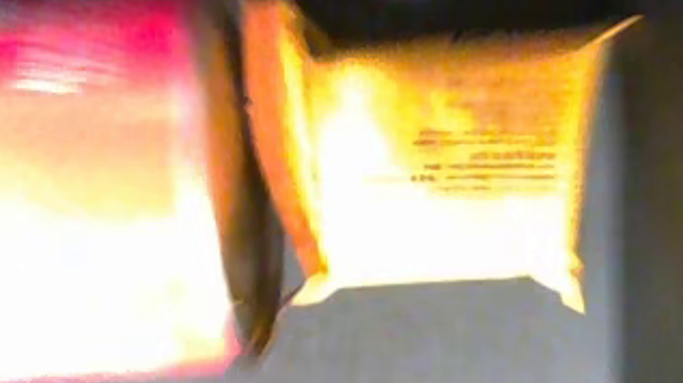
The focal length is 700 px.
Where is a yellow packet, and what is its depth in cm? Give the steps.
Position in the image: (423, 134)
Opposite edges: (416, 283), (435, 39)
Span in the image = √((435 − 416)² + (283 − 39)²) = 245 px
Real span ≈ 5.2 cm
Distance = focal length × real span / span in the image = 700 × 5.2 / 245 = 14.9 cm
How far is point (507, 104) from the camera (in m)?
0.141
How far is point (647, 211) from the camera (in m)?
0.151
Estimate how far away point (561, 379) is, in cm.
18.4
